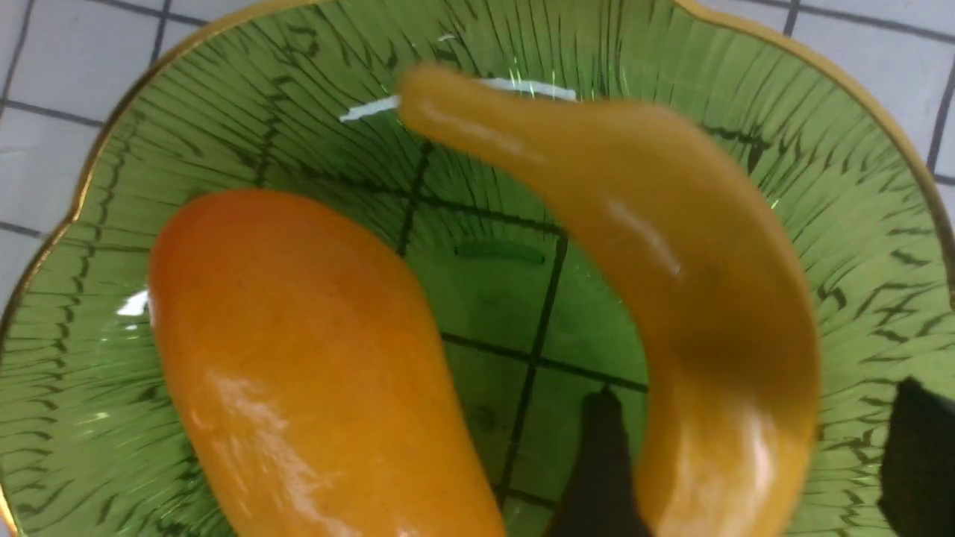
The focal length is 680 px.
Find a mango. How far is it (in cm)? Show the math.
Position in the image: (298, 359)
Edge pixels: (183, 423), (440, 336)
Span in pixels = sqrt((440 - 183)^2 + (423 - 336)^2) = 271 px
True span ≈ 6.6 cm
Distance from the camera = focal length * true span / span in pixels = 680 * 6.6 / 271 = 16.6 cm
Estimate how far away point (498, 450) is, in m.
0.211
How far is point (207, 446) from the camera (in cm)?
16.4
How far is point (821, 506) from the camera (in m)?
0.189
